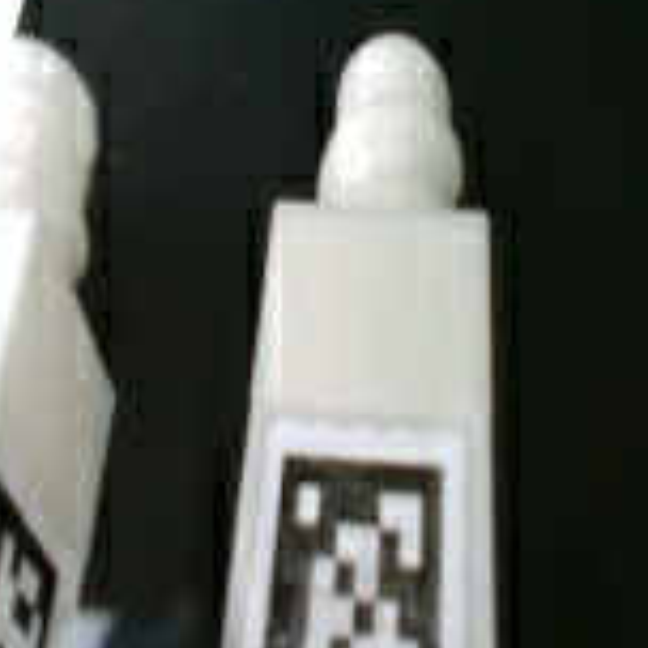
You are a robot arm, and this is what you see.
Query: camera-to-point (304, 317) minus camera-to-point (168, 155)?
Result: -0.055 m
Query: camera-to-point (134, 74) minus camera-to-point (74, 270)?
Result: 0.035 m
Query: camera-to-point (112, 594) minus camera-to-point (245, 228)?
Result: -0.022 m
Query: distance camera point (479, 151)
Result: 0.135 m
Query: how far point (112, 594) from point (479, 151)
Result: 0.082 m
